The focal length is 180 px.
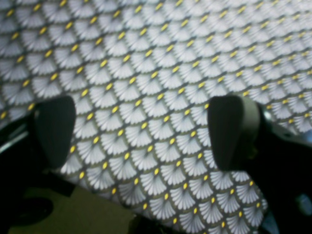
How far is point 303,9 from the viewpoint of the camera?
0.913 feet

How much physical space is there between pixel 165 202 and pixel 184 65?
16.8cm

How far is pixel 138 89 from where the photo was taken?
21.4 cm

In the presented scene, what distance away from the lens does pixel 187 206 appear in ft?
0.686

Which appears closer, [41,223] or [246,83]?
[246,83]

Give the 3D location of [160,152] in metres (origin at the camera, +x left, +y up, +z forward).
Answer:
(-0.005, -0.042, 0.210)

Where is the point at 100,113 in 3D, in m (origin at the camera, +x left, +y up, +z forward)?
(0.065, 0.004, 0.200)

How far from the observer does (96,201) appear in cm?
91.9

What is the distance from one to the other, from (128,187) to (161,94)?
0.383 feet

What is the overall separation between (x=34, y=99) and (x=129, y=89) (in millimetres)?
107

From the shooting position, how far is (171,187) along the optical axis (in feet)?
0.681

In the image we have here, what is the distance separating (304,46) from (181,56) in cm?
18.9

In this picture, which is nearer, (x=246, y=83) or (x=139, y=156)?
(x=139, y=156)

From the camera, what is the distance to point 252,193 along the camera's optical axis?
228 millimetres

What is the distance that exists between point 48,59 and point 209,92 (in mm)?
198

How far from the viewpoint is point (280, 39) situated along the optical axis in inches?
10.34

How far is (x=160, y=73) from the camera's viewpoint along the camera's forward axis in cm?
22.2

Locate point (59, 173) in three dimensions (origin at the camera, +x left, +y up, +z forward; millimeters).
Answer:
(104, -61, 182)

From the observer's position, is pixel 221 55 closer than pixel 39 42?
No

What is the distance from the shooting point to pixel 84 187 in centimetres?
18.7

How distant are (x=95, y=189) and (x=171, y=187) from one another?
0.282 ft
